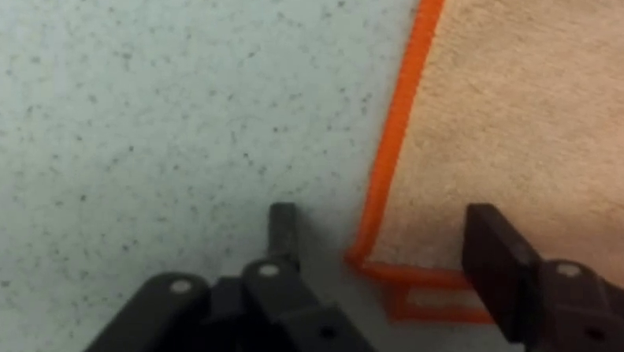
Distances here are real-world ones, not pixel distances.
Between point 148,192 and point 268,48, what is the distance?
5.2cm

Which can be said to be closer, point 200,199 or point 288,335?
point 288,335

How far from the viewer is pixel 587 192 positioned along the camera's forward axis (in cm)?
18.0

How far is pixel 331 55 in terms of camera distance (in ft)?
0.520

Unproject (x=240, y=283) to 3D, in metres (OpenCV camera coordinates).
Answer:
(-0.015, 0.023, 0.123)

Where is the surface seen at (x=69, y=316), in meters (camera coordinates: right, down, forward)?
(-0.071, 0.041, 0.166)

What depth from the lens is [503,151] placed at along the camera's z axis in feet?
0.569

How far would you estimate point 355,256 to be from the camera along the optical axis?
0.174 m

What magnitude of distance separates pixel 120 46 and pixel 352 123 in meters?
0.067

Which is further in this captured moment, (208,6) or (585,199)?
(585,199)

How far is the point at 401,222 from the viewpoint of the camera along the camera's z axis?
17.4cm

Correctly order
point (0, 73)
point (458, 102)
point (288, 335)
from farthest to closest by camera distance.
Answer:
1. point (458, 102)
2. point (0, 73)
3. point (288, 335)

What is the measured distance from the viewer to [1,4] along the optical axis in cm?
14.2

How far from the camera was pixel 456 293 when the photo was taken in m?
0.183

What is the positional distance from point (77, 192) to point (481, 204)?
114 millimetres

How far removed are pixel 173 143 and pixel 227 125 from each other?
0.016 m

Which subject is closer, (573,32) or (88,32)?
(88,32)

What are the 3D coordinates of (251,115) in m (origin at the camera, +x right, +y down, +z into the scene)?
(-0.017, -0.017, 0.159)

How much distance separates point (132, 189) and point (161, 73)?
34 millimetres

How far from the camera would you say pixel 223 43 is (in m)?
0.153

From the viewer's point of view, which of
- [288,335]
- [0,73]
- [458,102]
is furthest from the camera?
[458,102]

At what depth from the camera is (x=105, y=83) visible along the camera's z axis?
15.1 cm

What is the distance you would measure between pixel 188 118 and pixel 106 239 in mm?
42
